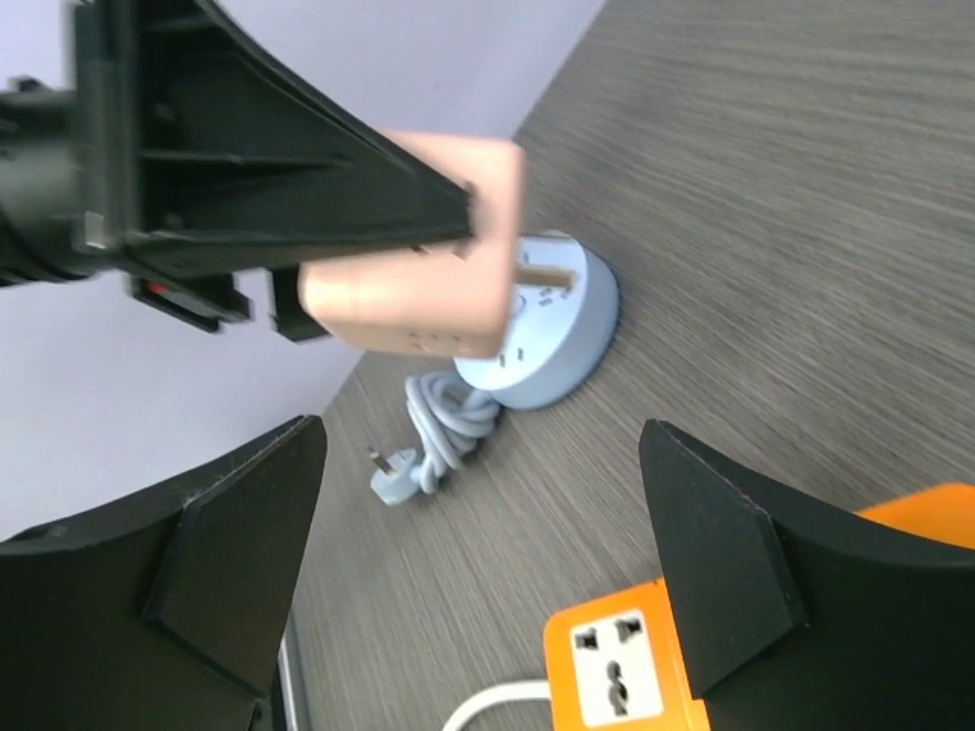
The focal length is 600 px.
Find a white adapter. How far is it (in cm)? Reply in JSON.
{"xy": [559, 328], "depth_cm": 30.1}
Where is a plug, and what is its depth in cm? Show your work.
Pixel: (393, 480)
Opposite edges: (395, 453), (395, 504)
Span in the image = 504 - 453 = 51 px
Actual span ≈ 3.4 cm
Distance = focal length × actual span / span in the image = 600 × 3.4 / 51 = 40.0 cm
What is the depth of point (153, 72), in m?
0.15
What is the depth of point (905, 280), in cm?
21.6
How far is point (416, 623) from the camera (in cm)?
34.1
